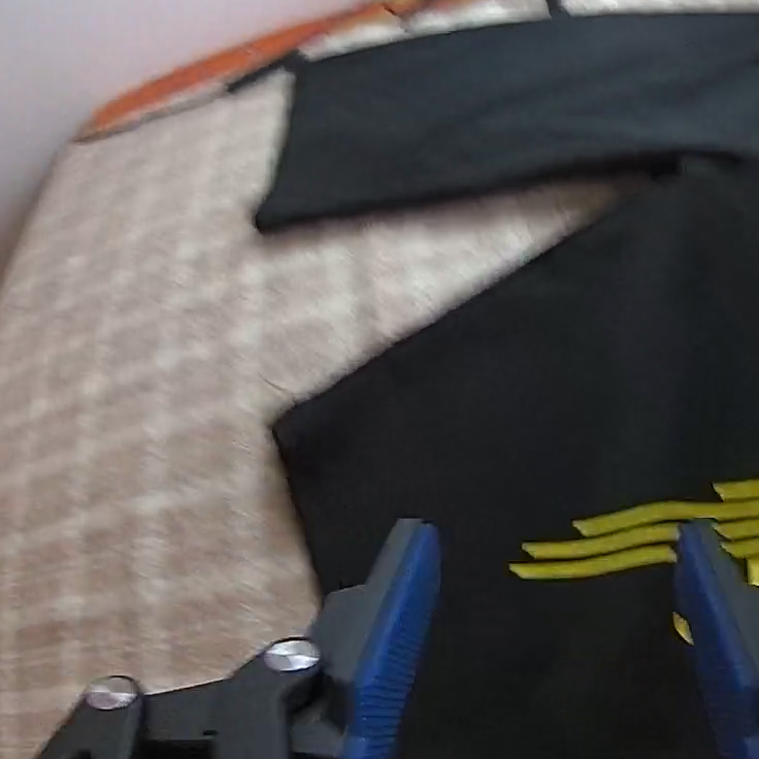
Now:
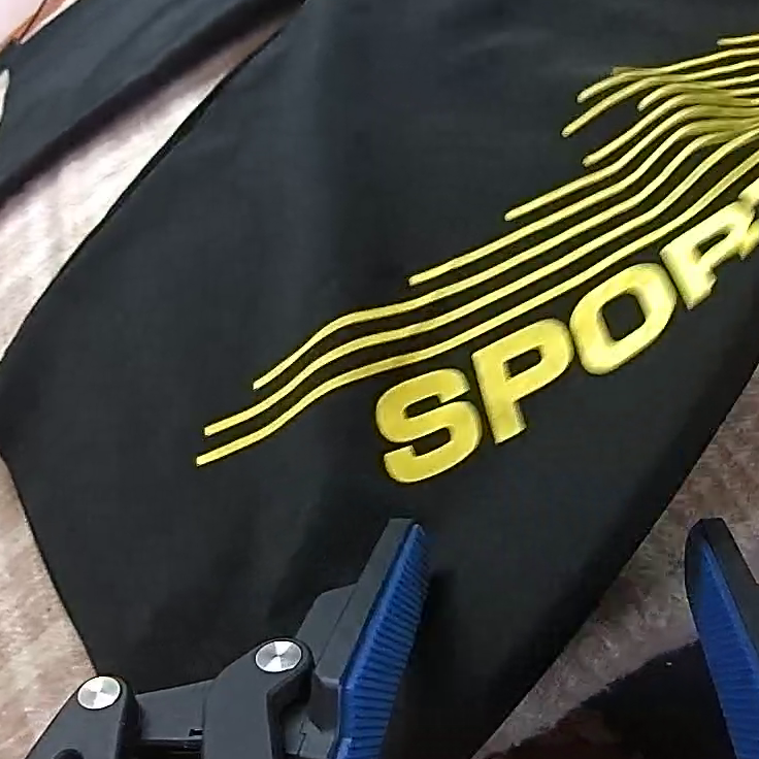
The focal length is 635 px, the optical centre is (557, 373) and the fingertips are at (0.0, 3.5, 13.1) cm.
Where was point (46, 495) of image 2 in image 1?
[339, 543]
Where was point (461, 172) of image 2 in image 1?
[758, 405]
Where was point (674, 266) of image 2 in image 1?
out of view
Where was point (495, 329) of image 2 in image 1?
out of view
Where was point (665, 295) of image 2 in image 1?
out of view
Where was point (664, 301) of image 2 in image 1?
out of view
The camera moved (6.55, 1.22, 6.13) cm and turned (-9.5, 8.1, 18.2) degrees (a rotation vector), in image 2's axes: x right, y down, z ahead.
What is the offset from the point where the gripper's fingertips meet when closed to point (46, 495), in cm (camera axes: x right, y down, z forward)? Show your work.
In image 1: (339, 543)
Lens distortion: too large to triangulate
Estimated depth ≈ 13.7 cm
Right of the camera ≈ -14.8 cm
Down from the camera ≈ 3.5 cm
From the fingertips = (right, down, depth) − fingertips = (-14.8, 3.5, 13.7) − (0.0, 3.5, 13.1) = (-14.8, 0.0, 0.6) cm
Between the fingers? no
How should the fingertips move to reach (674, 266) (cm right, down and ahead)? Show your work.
In image 1: out of view, so can't triangulate
Estimated depth ≈ 14.1 cm
Right of the camera = (x − centre x) × depth / focal length = (674 − 557) × 14.1 / 635 = 2.6 cm
Down from the camera = (y − centre y) × depth / focal length = (266 − 373) × 14.1 / 635 = -2.4 cm
From the fingertips = (right, down, depth) − fingertips = (2.6, -2.4, 14.1) − (0.0, 3.5, 13.1) = (2.6, -5.9, 1.0) cm
Between the fingers? no
